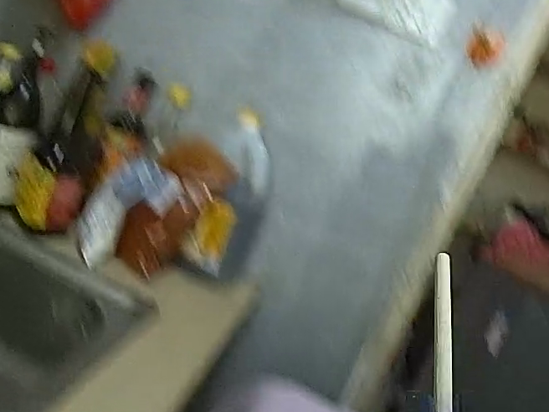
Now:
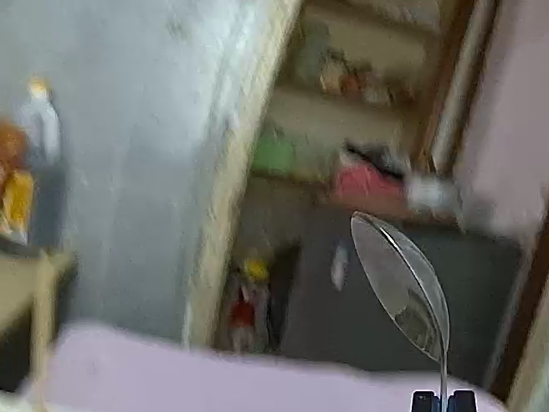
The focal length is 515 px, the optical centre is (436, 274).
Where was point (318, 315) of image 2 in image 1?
[467, 374]
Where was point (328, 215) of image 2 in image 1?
[490, 275]
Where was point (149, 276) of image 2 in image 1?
[330, 324]
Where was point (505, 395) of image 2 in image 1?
out of view
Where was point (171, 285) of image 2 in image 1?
[350, 336]
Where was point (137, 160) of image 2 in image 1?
[341, 212]
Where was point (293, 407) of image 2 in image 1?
out of view
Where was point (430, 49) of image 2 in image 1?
out of view
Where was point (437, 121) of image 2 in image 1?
out of view
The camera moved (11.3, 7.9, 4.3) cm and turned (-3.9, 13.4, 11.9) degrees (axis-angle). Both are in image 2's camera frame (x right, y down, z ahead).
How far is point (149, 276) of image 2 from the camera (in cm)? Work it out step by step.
Match in image 1: (330, 324)
Lens distortion: too large to triangulate
Depth ≈ 73.9 cm
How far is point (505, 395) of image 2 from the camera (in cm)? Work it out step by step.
Match in image 1: out of view, so can't triangulate
Depth ≈ 118.1 cm
